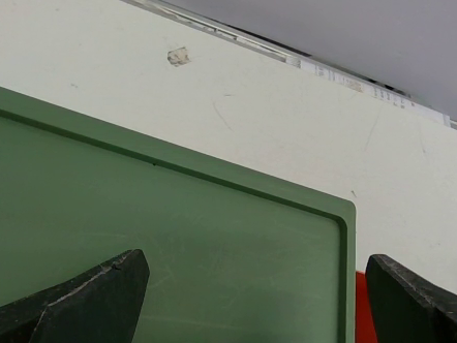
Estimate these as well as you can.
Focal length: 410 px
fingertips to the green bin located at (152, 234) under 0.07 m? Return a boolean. True
